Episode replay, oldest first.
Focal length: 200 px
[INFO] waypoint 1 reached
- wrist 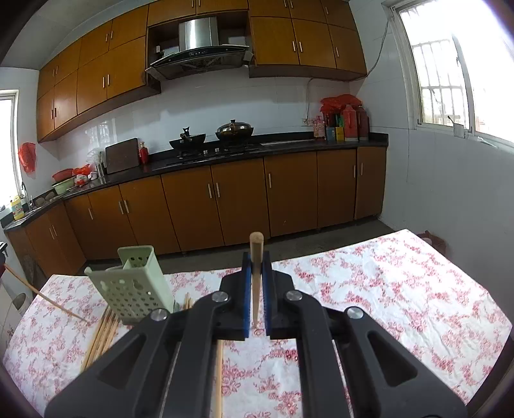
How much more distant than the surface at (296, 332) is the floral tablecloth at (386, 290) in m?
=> 0.244 meters
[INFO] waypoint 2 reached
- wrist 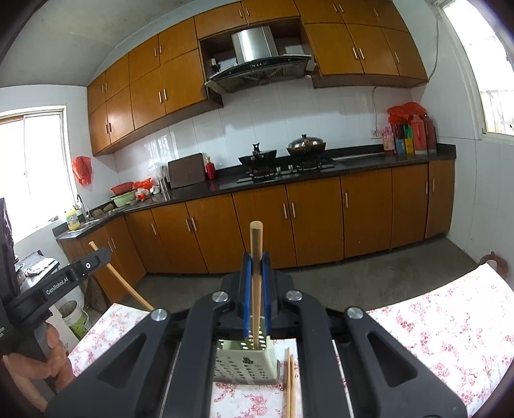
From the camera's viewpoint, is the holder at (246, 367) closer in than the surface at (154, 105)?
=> yes
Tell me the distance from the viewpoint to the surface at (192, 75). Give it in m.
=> 1.307 meters
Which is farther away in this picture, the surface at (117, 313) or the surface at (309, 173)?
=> the surface at (309, 173)
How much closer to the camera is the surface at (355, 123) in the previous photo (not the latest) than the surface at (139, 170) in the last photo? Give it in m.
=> 0.544 meters
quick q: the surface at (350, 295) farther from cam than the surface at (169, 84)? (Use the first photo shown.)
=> no
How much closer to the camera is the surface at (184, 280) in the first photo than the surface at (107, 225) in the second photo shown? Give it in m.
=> 0.963 meters
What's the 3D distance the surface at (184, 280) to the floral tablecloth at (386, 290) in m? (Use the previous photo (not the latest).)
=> 0.437 meters
